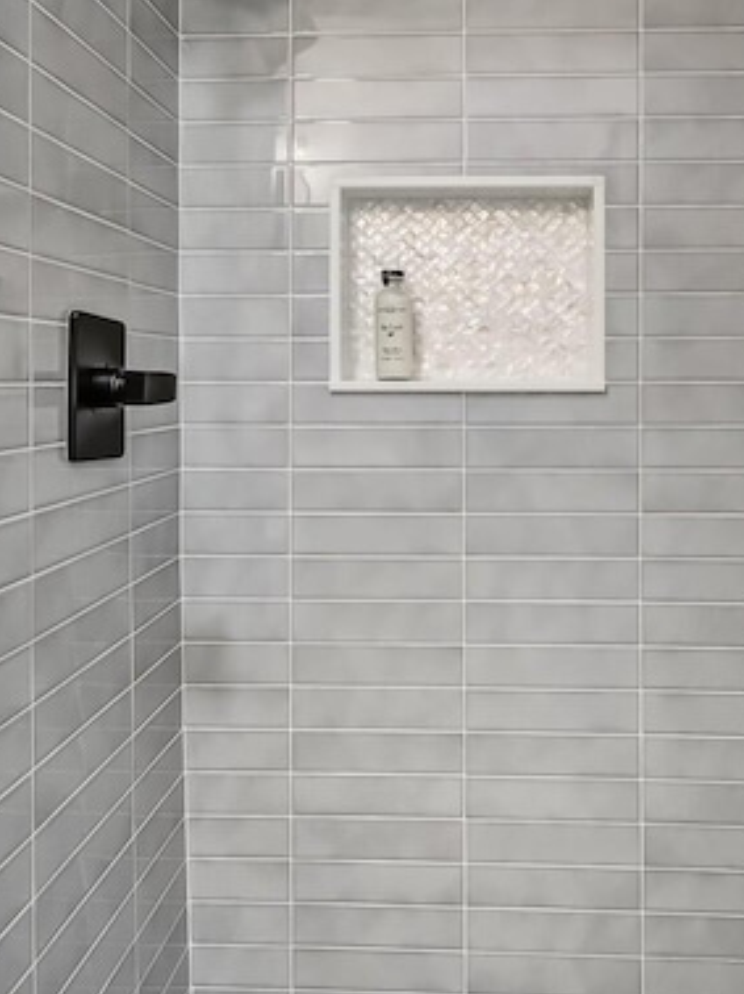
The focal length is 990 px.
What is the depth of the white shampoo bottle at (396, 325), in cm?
183.4
